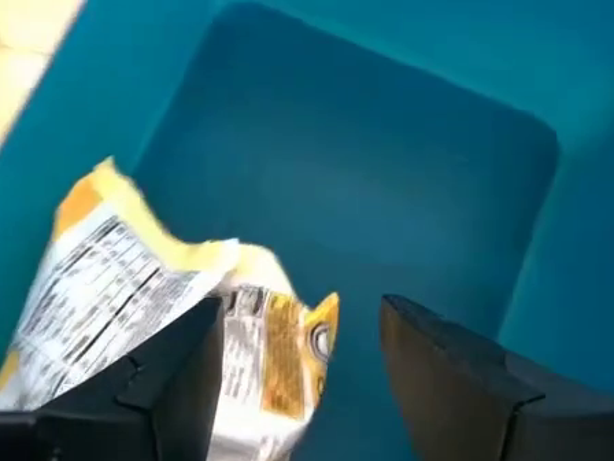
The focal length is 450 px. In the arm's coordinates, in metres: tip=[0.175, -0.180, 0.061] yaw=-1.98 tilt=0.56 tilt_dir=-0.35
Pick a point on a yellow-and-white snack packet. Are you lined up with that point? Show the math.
Yellow-and-white snack packet: pixel (107, 316)
Spot straight below the gripper: (306, 324)
Error right in the picture ~ -0.061 m
Error up in the picture ~ 0.003 m
Picture right, in the arm's axes = (cos(yaw), sin(yaw)) = (cos(-1.98), sin(-1.98)) = (-0.398, -0.917)
Picture up, in the arm's axes = (-sin(yaw), cos(yaw)) = (0.917, -0.398)
Move = error right * picture right + error up * picture up = -0.061 * (-0.398, -0.917) + 0.003 * (0.917, -0.398) = (0.027, 0.055) m
New position = tip + move = (0.175, -0.180) + (0.027, 0.055) = (0.202, -0.125) m
Length of the move = sqrt(0.027**2 + 0.055**2) = 0.061 m
Lined up (within 0.02 m)? 0.061 >= 0.02, so no
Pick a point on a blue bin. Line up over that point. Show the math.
Blue bin: pixel (380, 179)
Spot straight below the gripper: (306, 324)
Error right in the picture ~ 0.034 m
Error up in the picture ~ 0.063 m
Picture right, in the arm's axes = (cos(yaw), sin(yaw)) = (cos(-1.98), sin(-1.98)) = (-0.398, -0.917)
Picture up, in the arm's axes = (-sin(yaw), cos(yaw)) = (0.917, -0.398)
Move = error right * picture right + error up * picture up = 0.034 * (-0.398, -0.917) + 0.063 * (0.917, -0.398) = (0.044, -0.056) m
New position = tip + move = (0.175, -0.180) + (0.044, -0.056) = (0.219, -0.236) m
Length of the move = sqrt(0.044**2 + (-0.056)**2) = 0.071 m
Lined up already (within 0.02 m)? 0.071 >= 0.02, so no
